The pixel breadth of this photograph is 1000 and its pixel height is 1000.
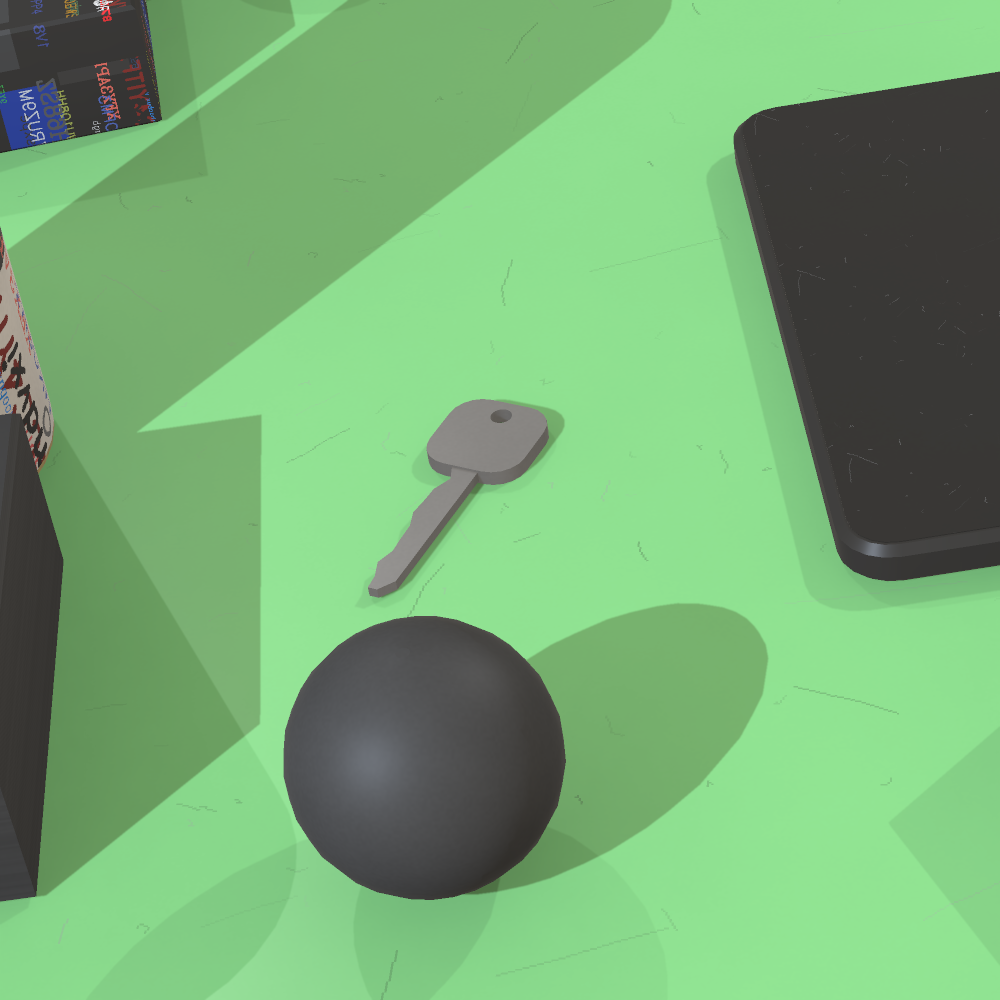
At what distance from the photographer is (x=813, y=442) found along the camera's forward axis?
54.0 centimetres

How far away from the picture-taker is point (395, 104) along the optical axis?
65.8cm

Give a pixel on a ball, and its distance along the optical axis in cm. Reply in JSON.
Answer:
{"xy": [424, 757], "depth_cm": 44.8}

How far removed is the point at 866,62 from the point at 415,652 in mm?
238

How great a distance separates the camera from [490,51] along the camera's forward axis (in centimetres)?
67.0

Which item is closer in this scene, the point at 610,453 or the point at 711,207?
the point at 610,453

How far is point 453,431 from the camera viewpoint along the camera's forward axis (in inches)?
22.14

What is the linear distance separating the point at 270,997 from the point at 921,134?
23.5cm

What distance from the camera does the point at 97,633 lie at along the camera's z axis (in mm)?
536

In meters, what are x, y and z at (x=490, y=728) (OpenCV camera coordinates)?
(-0.001, 0.033, 0.452)

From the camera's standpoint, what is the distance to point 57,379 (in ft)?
1.958

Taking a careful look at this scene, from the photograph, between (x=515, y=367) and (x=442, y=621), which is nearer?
(x=442, y=621)

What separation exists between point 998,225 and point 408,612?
13.9 centimetres

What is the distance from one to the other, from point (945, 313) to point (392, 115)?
0.484ft

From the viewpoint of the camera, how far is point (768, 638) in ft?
1.680

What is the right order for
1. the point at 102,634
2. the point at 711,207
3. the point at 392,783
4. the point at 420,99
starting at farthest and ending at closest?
the point at 420,99
the point at 711,207
the point at 102,634
the point at 392,783

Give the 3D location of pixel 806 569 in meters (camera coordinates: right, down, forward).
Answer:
(0.052, 0.012, 0.524)

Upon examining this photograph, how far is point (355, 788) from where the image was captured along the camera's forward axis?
45.1cm
